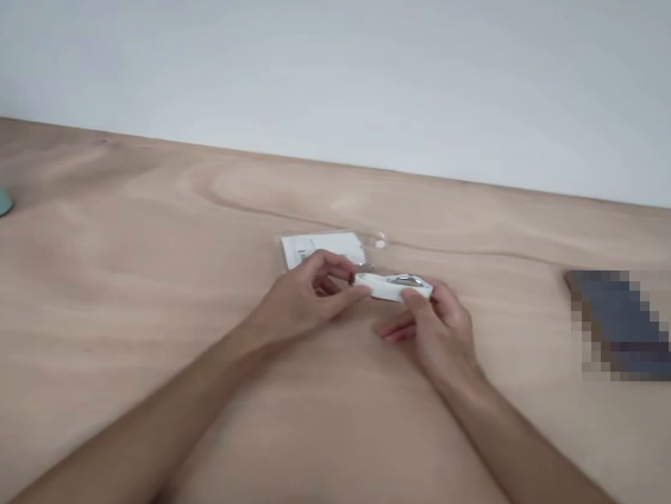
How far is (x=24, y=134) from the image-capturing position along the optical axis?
1.801ft

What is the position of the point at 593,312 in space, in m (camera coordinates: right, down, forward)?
(0.300, 0.092, 0.460)

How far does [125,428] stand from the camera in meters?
0.26

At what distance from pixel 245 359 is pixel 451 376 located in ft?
0.56

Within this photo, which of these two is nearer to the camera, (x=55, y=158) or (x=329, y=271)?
(x=329, y=271)

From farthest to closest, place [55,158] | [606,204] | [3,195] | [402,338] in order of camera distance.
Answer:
[606,204], [55,158], [3,195], [402,338]

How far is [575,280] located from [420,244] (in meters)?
0.19

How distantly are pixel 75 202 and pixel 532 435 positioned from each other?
57.5 cm

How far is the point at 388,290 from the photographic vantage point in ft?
1.23

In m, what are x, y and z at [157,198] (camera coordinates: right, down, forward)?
(-0.243, -0.096, 0.494)

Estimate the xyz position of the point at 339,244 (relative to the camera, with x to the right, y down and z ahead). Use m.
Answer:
(0.004, -0.012, 0.449)

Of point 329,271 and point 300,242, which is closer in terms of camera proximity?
point 329,271

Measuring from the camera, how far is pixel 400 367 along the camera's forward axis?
38.5 centimetres

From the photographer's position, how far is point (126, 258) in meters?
0.42

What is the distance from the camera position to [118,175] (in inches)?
20.11

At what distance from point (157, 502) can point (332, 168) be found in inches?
21.58

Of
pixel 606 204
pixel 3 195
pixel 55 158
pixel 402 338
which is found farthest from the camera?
pixel 606 204

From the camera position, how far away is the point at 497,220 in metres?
0.55

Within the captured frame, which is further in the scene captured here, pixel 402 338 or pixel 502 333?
pixel 502 333

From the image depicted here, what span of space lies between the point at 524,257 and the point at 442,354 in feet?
0.88

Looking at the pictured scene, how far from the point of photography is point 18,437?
0.946ft

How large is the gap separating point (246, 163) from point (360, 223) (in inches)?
9.28

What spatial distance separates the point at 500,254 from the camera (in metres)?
0.51
